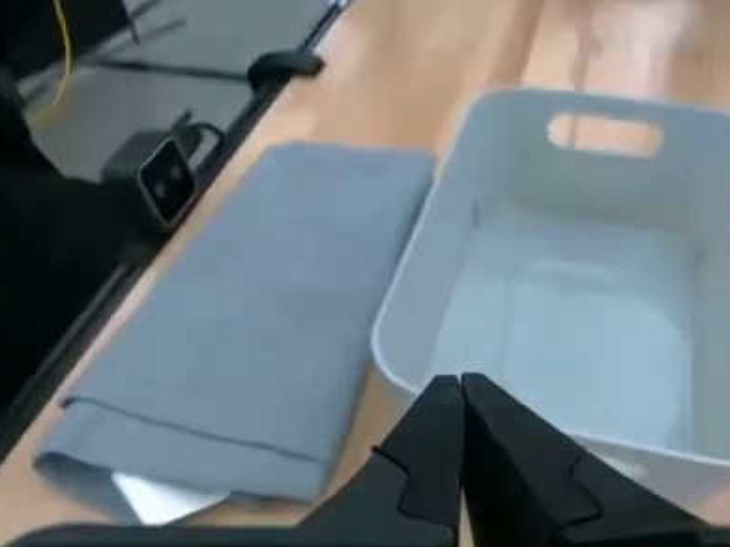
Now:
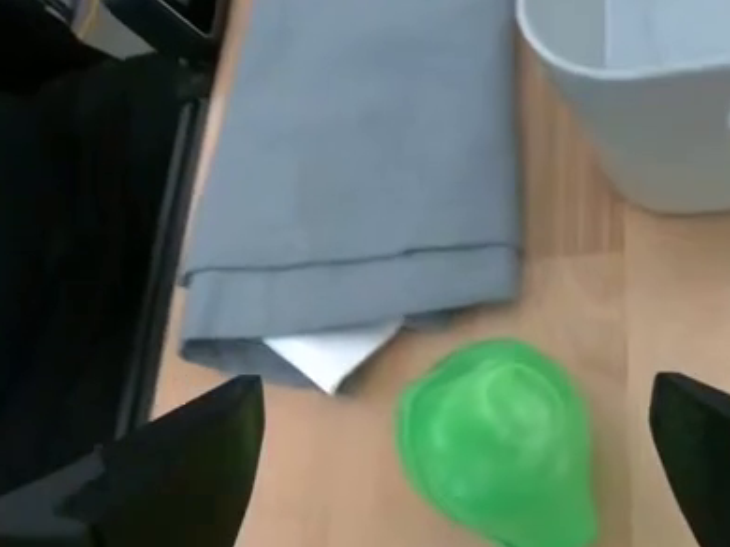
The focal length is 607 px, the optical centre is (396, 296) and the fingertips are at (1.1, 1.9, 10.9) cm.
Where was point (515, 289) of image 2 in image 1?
[317, 497]
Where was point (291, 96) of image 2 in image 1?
[211, 296]
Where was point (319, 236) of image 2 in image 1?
[192, 408]
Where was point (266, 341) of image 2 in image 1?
[115, 475]
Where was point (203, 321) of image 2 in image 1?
[70, 441]
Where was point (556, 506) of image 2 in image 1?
out of view
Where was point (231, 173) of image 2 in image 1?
[142, 334]
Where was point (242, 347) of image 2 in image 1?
[85, 472]
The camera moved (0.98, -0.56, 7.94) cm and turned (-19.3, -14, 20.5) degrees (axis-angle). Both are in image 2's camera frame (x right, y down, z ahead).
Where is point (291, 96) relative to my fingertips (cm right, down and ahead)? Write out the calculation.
Same point in image 1: (211, 296)
Lens distortion: small
Corrected for the turn = (211, 296) rotated by (19.3, 14, -20.5) degrees = (334, 132)
Disparity in x = 334 - 291 = 43 px
Pixels from centre = 334 - 396 = -62 px
Depth = (focal length * move right - pixels from centre * move ahead) / disparity = (607 * 0.98 - (-62) * 7.94) / 43 = (594.86 - (-492.28)) / 43 = 1087.14 / 43 = 25.3 cm
Right of the camera = (x - centre x) * depth / focal length = (291 - 396) * 25.3 / 607 = -4.4 cm
Down from the camera = (y - centre y) * depth / focal length = (96 - 296) * 25.3 / 607 = -8.3 cm
Offset = (right, down, depth) - fingertips = (-4.4, -8.3, 25.3) - (1.1, 1.9, 10.9) = (-5.5, -10.2, 14.4) cm
If I closed now, would that point be between the fingertips? no
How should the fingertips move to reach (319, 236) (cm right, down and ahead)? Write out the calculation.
Same point in image 1: (192, 408)
Lens distortion: small
Corrected for the turn = (192, 408) rotated by (19.3, 14, -20.5) degrees = (361, 239)
Disparity in x = 361 - 319 = 42 px
Pixels from centre = 361 - 396 = -35 px
Depth = (focal length * move right - pixels from centre * move ahead) / disparity = (607 * 0.98 - (-35) * 7.94) / 42 = (594.86 - (-277.9)) / 42 = 872.76 / 42 = 20.8 cm
Right of the camera = (x - centre x) * depth / focal length = (319 - 396) * 20.8 / 607 = -2.6 cm
Down from the camera = (y - centre y) * depth / focal length = (236 - 296) * 20.8 / 607 = -2.1 cm
Offset = (right, down, depth) - fingertips = (-2.6, -2.1, 20.8) - (1.1, 1.9, 10.9) = (-3.7, -4.0, 9.9) cm
If I closed now, would that point be between the fingertips? no
